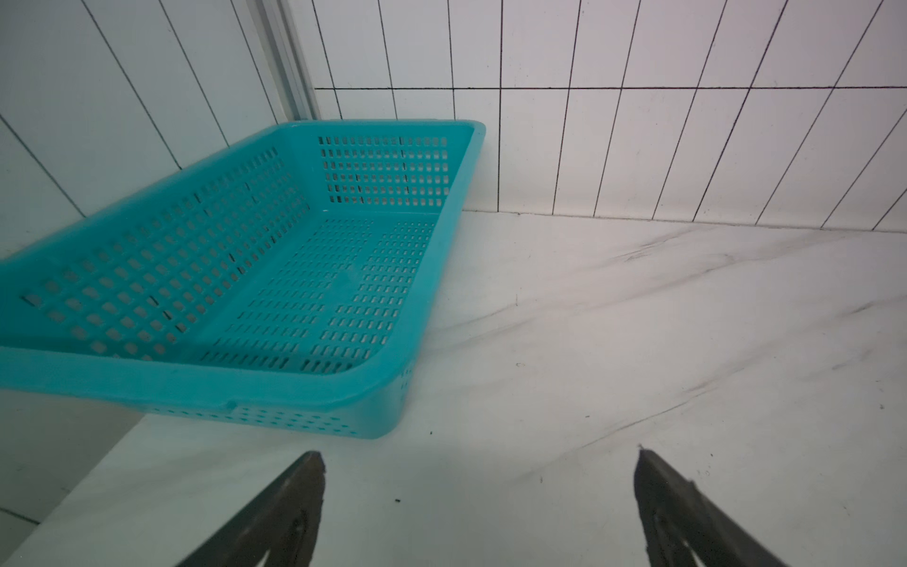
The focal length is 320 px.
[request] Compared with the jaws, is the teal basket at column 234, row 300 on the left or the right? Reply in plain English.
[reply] To line up with the teal basket at column 234, row 300, the gripper must shift left.
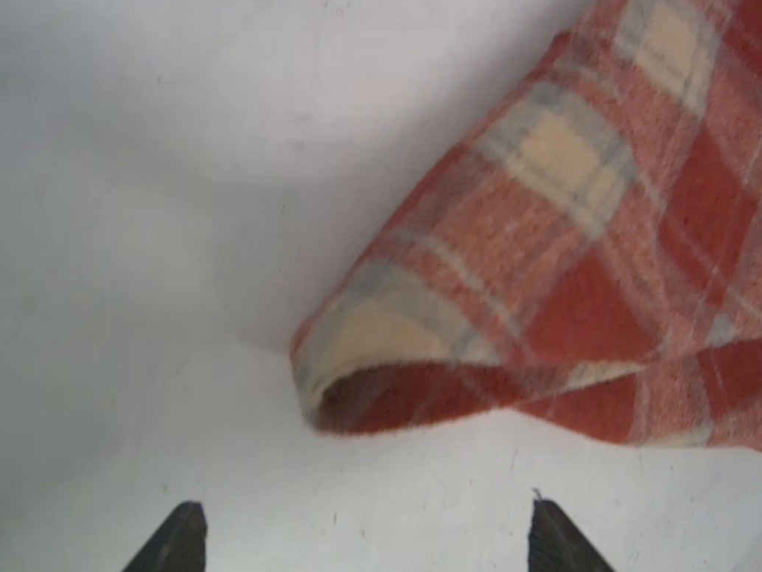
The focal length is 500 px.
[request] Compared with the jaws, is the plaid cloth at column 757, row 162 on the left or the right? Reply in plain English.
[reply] To line up with the plaid cloth at column 757, row 162, the gripper must shift right.
